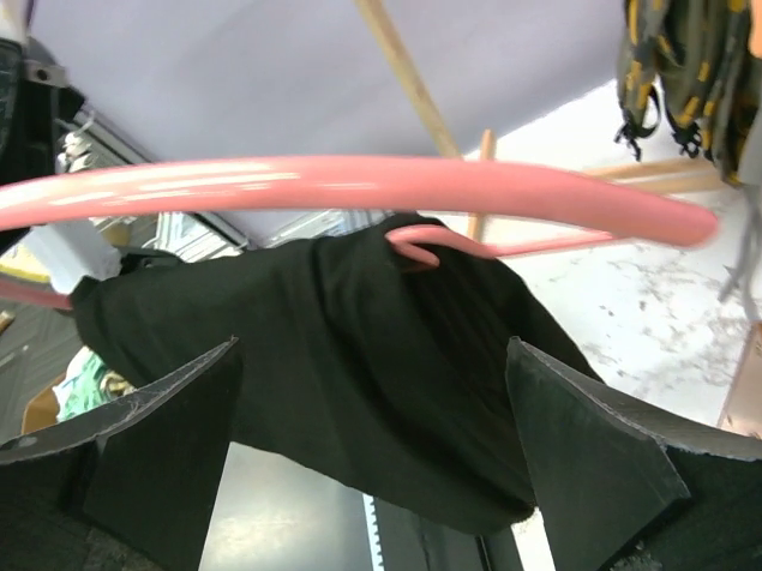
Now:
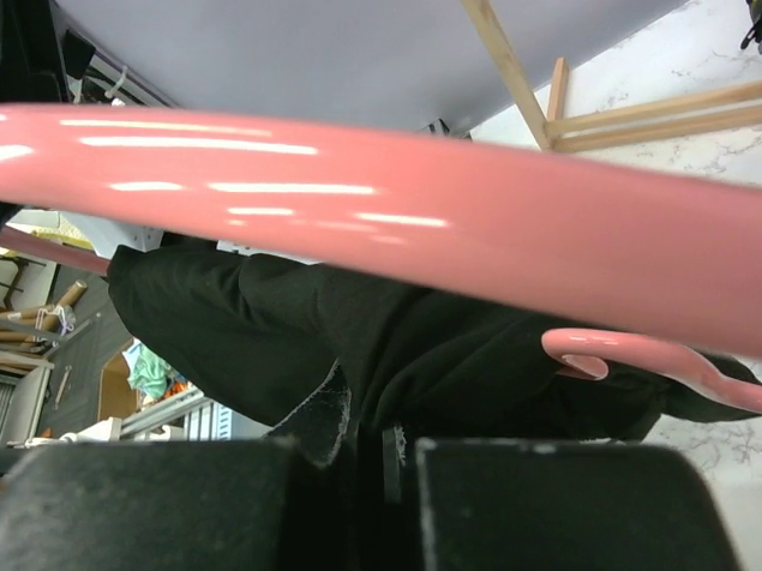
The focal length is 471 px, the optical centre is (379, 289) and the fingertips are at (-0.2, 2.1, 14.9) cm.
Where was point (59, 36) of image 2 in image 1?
[54, 107]
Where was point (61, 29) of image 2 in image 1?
[56, 99]
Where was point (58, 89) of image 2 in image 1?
[46, 158]
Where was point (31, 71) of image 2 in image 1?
[27, 144]
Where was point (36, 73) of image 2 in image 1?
[30, 146]
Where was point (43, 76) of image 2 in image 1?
[36, 149]
